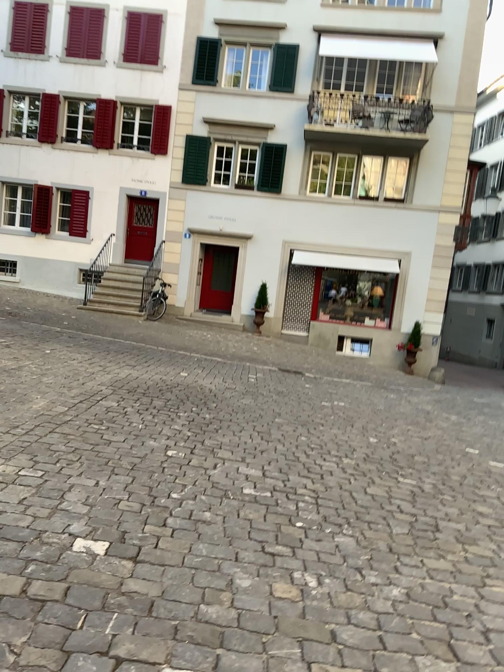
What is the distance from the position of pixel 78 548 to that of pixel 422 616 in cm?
155

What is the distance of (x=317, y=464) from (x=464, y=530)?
1.24 m

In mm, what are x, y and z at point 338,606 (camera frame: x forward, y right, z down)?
(2389, 374, 1187)

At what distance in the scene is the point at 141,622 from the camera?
81.4 inches

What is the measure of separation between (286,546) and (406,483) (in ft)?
5.82

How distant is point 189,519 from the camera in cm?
301

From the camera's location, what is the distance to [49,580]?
224cm

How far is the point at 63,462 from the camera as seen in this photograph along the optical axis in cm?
358

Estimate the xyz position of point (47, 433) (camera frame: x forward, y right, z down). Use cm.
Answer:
(414, -151, 77)

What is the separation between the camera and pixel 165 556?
2.57 m

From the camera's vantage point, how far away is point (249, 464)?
414 centimetres

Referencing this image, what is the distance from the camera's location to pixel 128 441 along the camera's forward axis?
425 centimetres

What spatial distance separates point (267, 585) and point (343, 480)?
1.79 metres

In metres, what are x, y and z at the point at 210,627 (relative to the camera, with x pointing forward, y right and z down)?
(2.10, -0.15, 1.12)

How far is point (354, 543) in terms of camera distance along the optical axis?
120 inches

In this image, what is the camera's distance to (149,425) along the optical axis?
15.7ft
